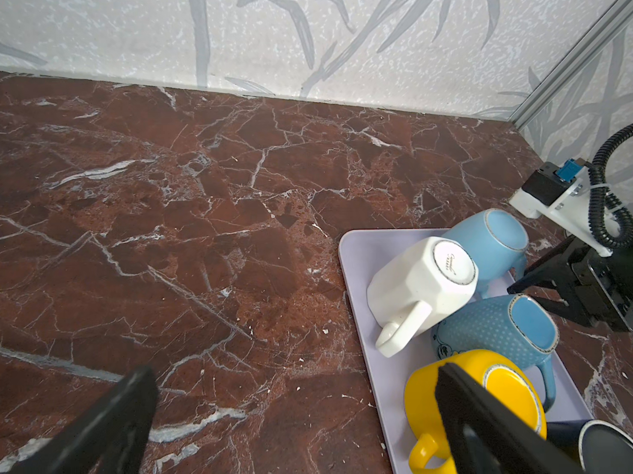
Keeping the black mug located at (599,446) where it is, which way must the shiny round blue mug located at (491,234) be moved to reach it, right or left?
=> Right
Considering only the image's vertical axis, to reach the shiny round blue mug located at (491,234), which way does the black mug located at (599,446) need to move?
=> Up
